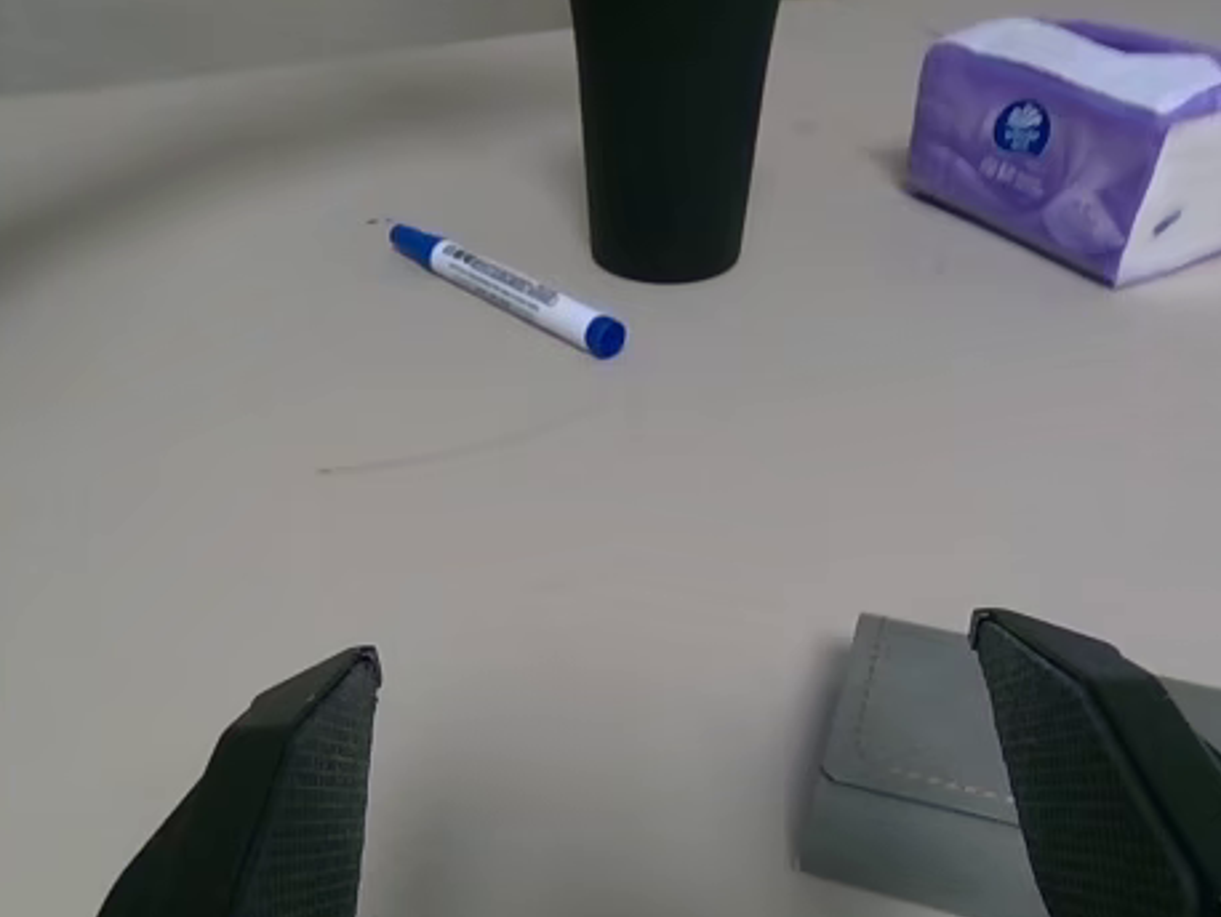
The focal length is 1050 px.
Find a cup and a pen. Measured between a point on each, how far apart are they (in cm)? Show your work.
Cup: at (670, 43), depth ≈ 34.9 cm
Pen: at (526, 297), depth ≈ 38.5 cm
Difference in the image plane ≈ 9.1 cm
Depth difference = 38.5 - 34.9 = 3.6 cm
Distance = √(difference in the image plane² + depth difference²) = √(9.1² + 3.6²) = 9.8 cm
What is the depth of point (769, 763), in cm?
23.2
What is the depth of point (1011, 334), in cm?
38.2
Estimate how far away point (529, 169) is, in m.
0.505
